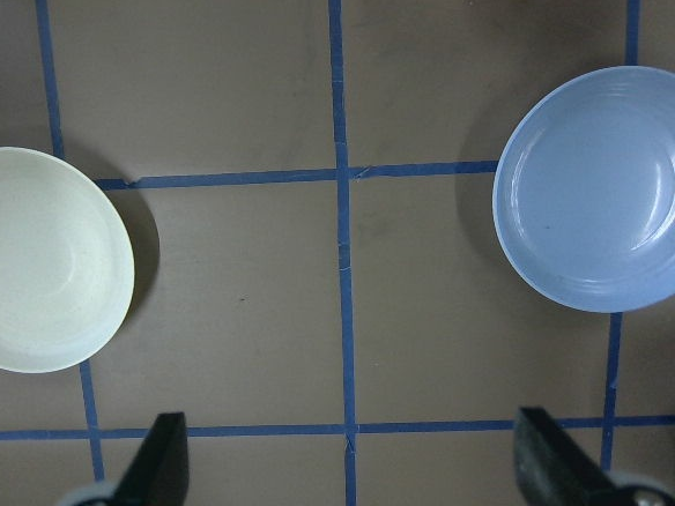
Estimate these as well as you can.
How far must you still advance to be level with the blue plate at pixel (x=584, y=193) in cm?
around 30.3 centimetres
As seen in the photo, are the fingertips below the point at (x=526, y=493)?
no
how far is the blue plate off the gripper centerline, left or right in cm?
22.1 centimetres right
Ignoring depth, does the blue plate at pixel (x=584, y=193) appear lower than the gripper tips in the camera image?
no
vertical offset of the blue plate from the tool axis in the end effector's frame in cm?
5.5 centimetres up
